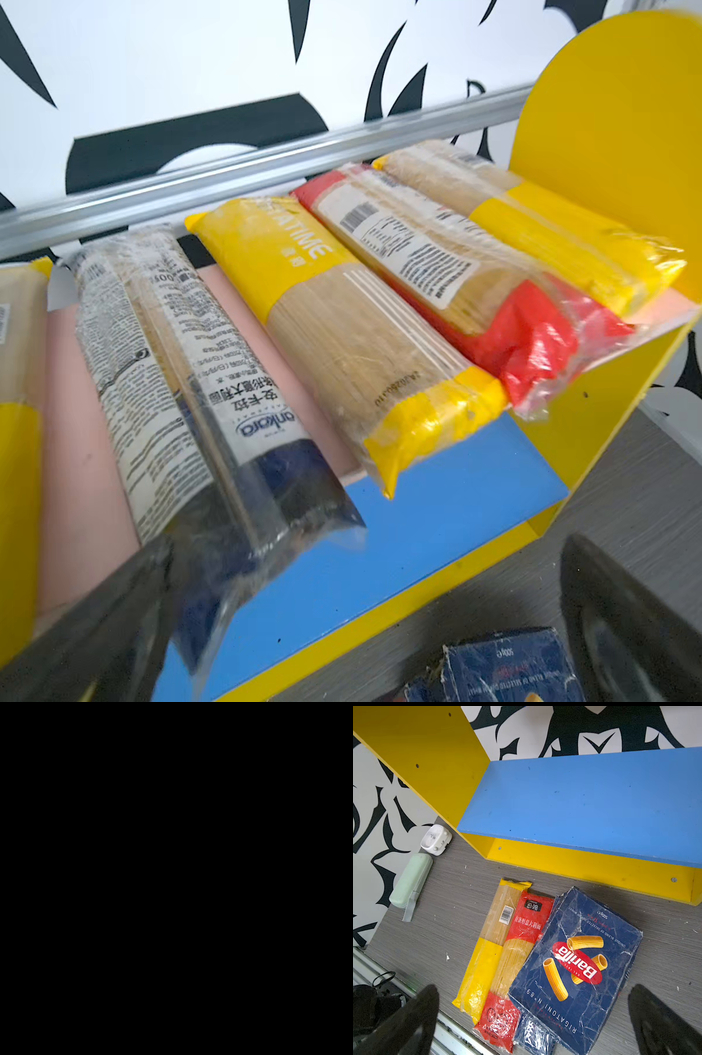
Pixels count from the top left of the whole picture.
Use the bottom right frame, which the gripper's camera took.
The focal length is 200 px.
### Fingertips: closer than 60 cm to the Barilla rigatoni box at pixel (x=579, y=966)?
Yes.

